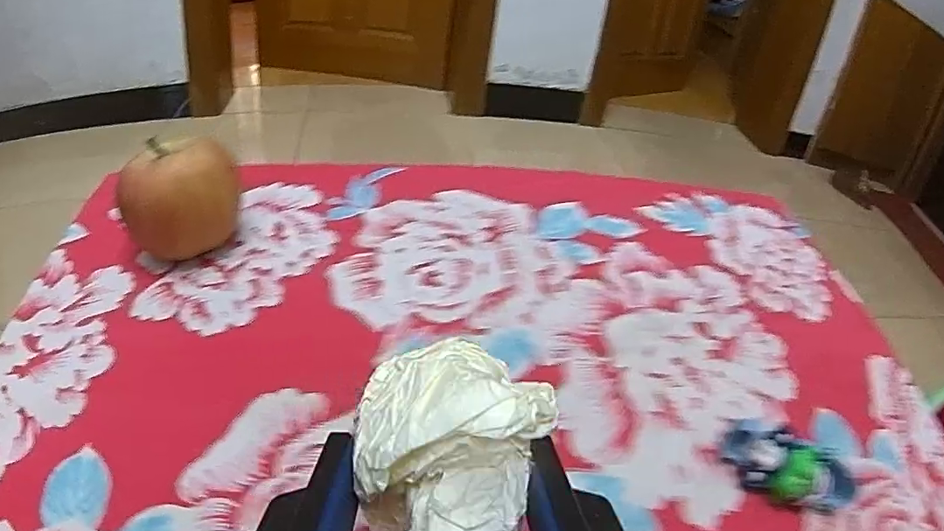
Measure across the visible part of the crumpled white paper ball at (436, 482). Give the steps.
Physical size ~ 3.4 cm
Endpoints: (357, 457), (523, 510)
Size in pixels = sqrt((523 - 357)**2 + (510 - 457)**2) = 174 px
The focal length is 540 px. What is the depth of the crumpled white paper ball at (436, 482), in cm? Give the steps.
Distance = focal length * physical size / size in pixels = 540 * 3.4 / 174 = 10.6 cm
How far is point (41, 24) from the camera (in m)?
1.215
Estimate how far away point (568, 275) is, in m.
0.293
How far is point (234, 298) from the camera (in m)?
0.254
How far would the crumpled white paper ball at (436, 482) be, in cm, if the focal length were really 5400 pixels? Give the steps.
Distance = focal length * physical size / size in pixels = 5400 * 3.4 / 174 = 105.5 cm
